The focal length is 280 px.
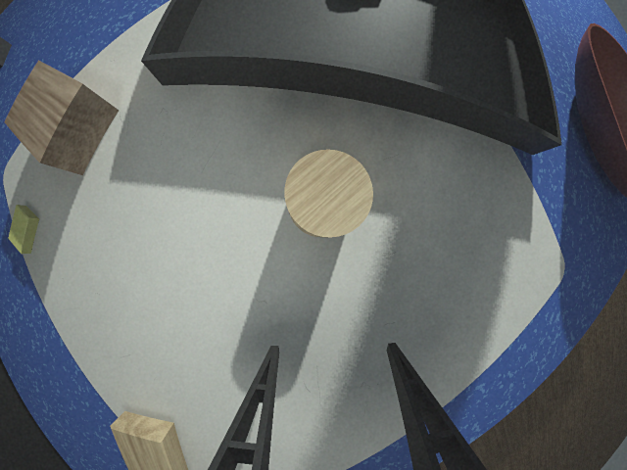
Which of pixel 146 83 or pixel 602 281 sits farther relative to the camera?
pixel 602 281

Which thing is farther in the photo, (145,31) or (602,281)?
(602,281)

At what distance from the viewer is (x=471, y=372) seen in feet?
0.47

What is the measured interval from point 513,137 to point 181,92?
206 millimetres

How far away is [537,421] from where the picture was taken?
990mm

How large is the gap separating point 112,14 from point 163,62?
0.13 metres

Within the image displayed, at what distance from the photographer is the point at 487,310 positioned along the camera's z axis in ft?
0.47

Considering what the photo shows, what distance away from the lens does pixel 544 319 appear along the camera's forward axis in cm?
14.9

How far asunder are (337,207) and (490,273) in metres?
0.12

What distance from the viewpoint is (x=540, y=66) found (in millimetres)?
124

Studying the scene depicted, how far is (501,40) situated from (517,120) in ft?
0.34

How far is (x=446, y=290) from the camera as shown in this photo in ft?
0.47

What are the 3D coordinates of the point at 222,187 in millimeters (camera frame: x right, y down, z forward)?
(-47, -25, 137)

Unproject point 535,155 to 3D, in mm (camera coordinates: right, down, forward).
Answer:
(162, -58, 149)

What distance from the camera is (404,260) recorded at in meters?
0.14

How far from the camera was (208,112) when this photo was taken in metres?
0.14
